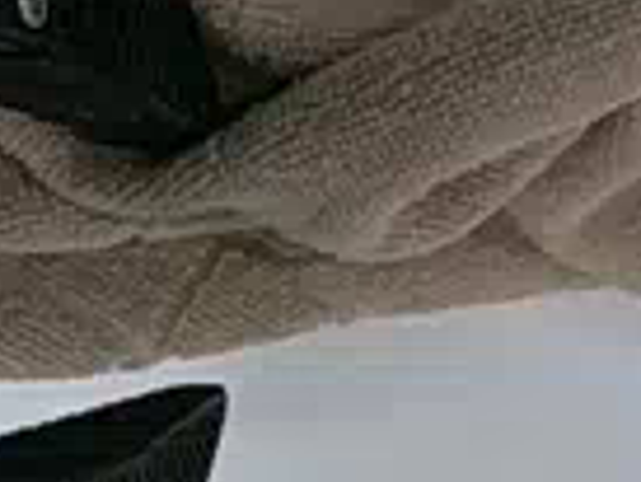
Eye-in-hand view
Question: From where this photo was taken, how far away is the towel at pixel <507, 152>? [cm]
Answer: It's roughly 21.1 cm from the lens.

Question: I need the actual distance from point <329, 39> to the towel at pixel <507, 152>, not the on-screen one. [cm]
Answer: Roughly 4.2 cm.

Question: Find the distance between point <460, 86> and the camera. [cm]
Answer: About 19.6 cm.

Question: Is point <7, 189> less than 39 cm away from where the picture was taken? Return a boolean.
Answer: true

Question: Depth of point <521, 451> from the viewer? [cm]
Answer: Roughly 28.4 cm from the viewpoint.

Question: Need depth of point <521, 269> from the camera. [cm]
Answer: It's about 23.8 cm away.

